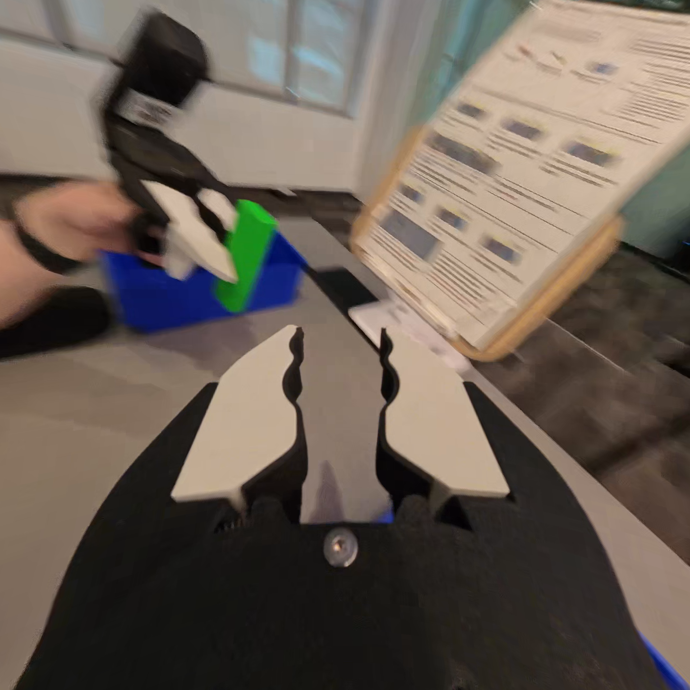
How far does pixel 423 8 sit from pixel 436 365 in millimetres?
3667

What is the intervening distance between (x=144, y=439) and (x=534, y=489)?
0.412 meters

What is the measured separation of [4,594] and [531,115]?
73.3cm

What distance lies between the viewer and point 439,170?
0.437 meters

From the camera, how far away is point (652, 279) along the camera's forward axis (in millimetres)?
4244

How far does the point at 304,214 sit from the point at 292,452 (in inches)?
120.59

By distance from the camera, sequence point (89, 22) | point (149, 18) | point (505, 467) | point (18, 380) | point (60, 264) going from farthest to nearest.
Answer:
point (89, 22) → point (18, 380) → point (60, 264) → point (149, 18) → point (505, 467)

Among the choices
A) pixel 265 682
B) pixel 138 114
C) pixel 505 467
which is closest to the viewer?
pixel 265 682

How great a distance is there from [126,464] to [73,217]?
258 mm

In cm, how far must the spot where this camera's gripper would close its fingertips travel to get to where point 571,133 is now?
41.2

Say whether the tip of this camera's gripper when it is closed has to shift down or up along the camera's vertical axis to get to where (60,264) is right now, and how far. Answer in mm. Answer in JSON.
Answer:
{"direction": "up", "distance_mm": 75}

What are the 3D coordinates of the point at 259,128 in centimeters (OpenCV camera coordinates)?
(-77.1, -195.5, 261.4)

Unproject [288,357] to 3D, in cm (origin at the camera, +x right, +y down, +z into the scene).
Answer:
(-2.1, 0.4, 10.6)

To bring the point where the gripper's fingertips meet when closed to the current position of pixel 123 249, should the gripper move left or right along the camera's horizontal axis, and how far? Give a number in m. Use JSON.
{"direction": "left", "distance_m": 0.231}

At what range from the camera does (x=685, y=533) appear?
1.268m

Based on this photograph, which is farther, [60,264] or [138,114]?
[60,264]

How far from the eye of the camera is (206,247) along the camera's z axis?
22.6cm

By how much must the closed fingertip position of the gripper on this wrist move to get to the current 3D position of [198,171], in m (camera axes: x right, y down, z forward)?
(-0.131, -0.150, 0.117)

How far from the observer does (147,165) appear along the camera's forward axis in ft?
0.740

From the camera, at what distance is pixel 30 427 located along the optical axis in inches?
12.99

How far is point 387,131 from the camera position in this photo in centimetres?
299.7

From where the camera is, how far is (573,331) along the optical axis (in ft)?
7.937

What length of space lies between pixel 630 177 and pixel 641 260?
266.25 inches

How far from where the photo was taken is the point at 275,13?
2.233 meters

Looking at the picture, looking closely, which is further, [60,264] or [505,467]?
[60,264]

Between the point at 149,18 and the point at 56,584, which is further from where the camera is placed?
the point at 56,584

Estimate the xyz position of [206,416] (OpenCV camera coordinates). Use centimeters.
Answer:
(-3.9, 2.0, 8.1)
